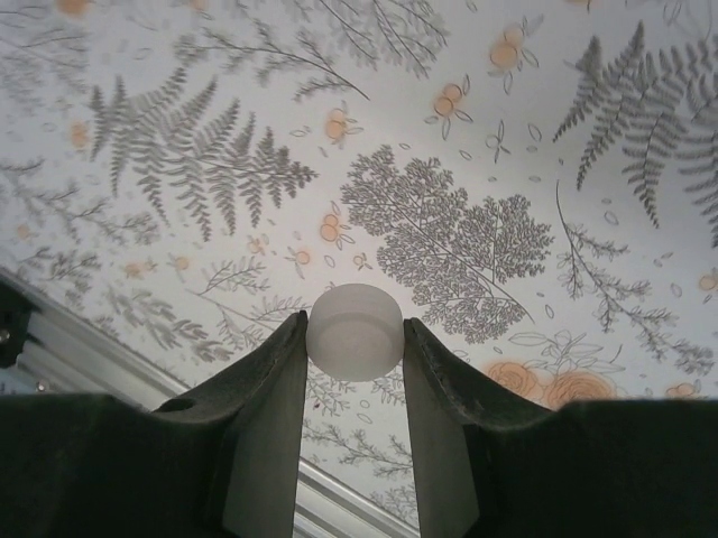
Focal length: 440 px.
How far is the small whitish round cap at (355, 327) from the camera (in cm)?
14.7
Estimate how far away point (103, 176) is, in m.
0.296
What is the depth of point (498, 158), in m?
0.232
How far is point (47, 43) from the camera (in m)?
0.279
